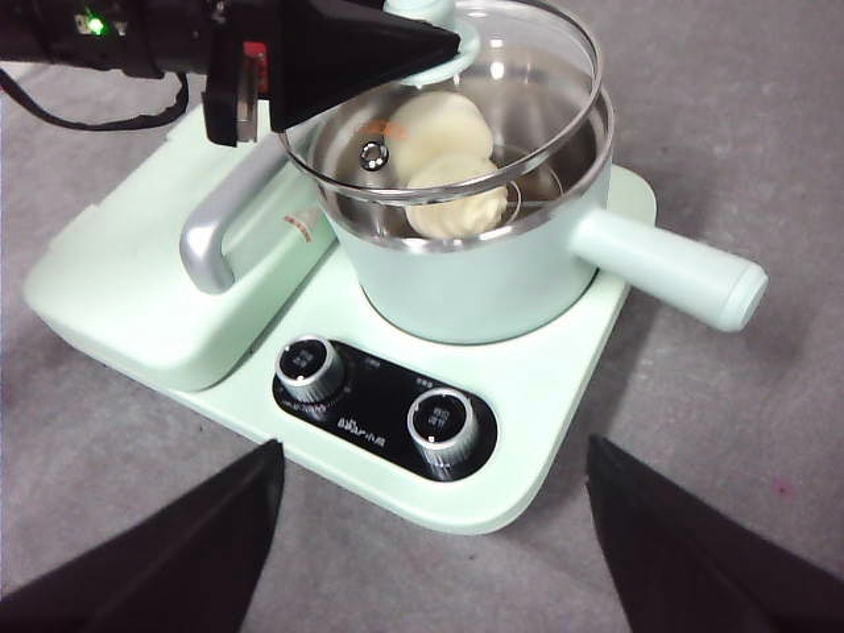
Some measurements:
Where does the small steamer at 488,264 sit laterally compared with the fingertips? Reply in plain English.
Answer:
About 2.5 centimeters right, I think.
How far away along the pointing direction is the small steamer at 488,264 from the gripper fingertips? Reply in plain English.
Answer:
Still 16.1 centimeters.
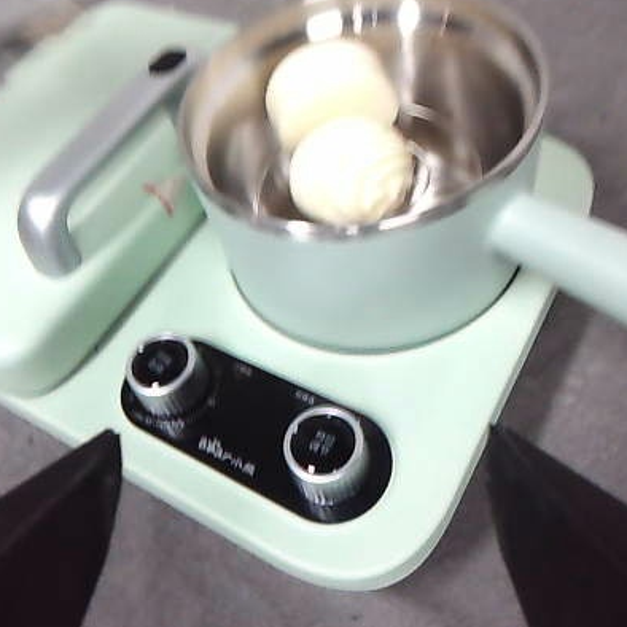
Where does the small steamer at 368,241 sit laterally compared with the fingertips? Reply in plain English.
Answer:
About 2.4 centimeters right, I think.
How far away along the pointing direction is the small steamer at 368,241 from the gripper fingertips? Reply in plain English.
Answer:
Still 14.8 centimeters.
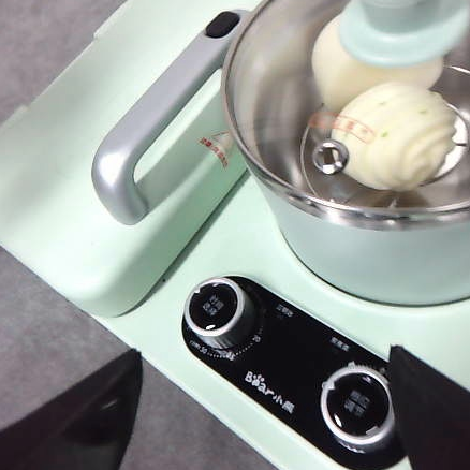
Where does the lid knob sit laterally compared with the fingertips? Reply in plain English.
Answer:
About 4.9 centimeters right, I think.
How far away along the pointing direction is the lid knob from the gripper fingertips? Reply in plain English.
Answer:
Still 8.9 centimeters.
